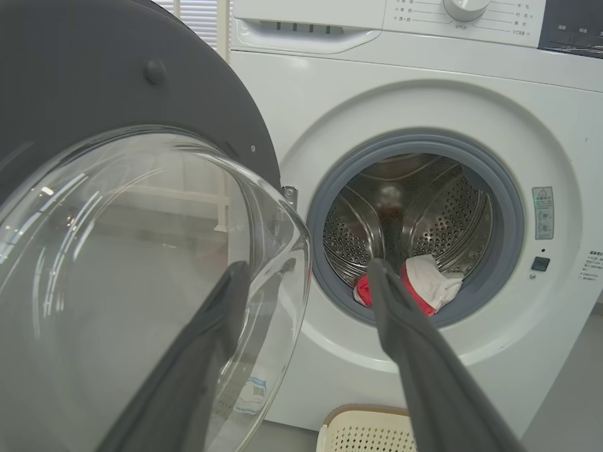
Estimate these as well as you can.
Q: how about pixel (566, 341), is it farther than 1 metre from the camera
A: no
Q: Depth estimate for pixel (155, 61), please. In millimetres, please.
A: 208 millimetres
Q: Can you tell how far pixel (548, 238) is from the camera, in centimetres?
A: 43.8 centimetres
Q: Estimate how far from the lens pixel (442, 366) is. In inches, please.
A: 2.3 inches
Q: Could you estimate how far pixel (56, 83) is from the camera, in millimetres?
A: 156 millimetres
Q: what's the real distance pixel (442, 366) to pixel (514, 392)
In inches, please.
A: 24.5 inches
